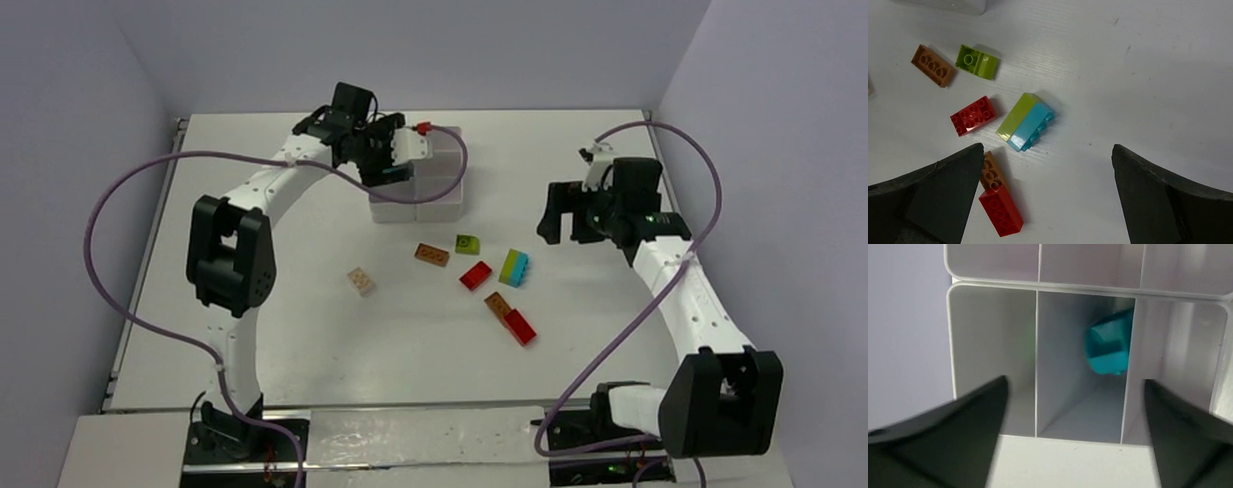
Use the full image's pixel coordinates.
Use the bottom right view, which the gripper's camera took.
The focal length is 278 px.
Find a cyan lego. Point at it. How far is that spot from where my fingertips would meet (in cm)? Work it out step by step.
Where the fingertips would meet: pixel (1075, 383), depth ≈ 14.9 cm
Cyan lego: pixel (1109, 343), depth ≈ 20.1 cm
Forward = object depth − fingertip depth = 20.1 − 14.9 = 5.2 cm
Right of the fingertips ≈ 2.3 cm
Down from the fingertips ≈ -2.3 cm
Total distance = √(forward² + right² + down²) = √(5.2² + 2.3² + (-2.3)²) = 6.1 cm
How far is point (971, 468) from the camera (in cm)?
10.2
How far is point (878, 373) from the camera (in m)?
0.322
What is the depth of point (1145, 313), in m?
0.163
